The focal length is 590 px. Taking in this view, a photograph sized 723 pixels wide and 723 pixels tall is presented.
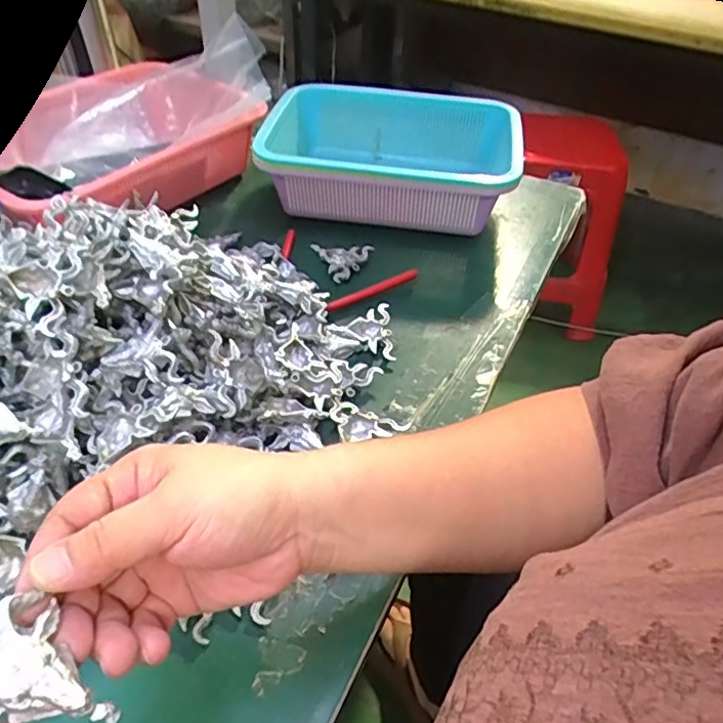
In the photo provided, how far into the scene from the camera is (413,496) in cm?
27.1

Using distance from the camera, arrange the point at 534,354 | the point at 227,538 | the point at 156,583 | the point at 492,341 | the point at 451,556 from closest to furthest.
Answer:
the point at 227,538, the point at 156,583, the point at 451,556, the point at 492,341, the point at 534,354

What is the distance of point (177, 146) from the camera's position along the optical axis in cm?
58.8

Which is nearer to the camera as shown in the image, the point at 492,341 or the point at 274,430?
the point at 274,430

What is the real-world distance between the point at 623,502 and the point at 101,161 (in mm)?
576

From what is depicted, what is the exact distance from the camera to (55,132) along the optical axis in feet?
2.106

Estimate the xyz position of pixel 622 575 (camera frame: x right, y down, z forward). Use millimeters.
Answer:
(82, 68, 188)

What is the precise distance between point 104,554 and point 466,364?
0.335m

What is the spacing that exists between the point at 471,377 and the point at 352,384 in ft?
0.321

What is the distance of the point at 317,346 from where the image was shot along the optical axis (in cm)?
47.2

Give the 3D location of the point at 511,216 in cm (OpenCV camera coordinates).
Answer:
(16.9, -16.3, 66.7)

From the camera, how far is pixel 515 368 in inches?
56.26

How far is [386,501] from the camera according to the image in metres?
0.267

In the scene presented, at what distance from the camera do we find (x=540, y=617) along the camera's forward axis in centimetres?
19.7

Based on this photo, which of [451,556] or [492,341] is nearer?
[451,556]

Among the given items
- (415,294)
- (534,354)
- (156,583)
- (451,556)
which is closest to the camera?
(156,583)

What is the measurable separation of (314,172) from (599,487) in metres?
0.398

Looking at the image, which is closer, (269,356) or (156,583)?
(156,583)

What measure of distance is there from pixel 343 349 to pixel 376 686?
2.360 feet

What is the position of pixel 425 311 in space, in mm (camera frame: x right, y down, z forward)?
(60, -46, 553)

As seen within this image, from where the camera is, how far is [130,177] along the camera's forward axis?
1.848 feet

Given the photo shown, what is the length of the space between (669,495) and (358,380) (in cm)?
26.6

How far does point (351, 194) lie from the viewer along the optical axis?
1.903ft
